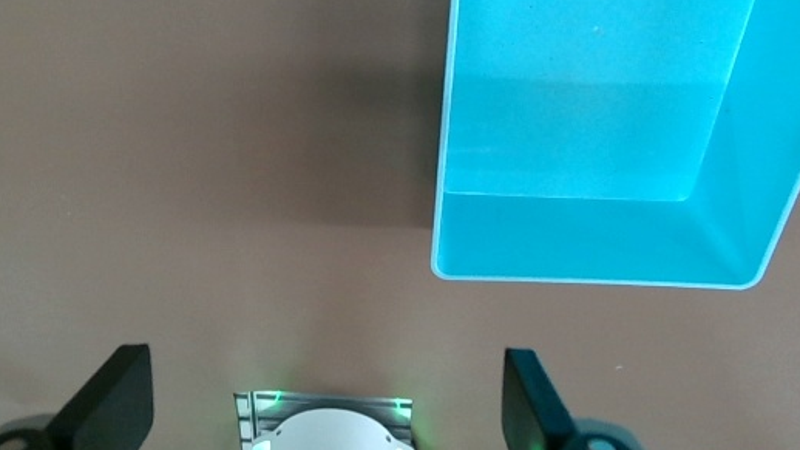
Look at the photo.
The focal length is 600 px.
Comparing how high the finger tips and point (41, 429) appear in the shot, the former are higher.
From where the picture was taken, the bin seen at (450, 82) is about 37.0 cm away.
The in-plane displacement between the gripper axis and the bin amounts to 6.1 cm right and 7.4 cm up.
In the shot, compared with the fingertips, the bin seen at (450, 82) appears higher.
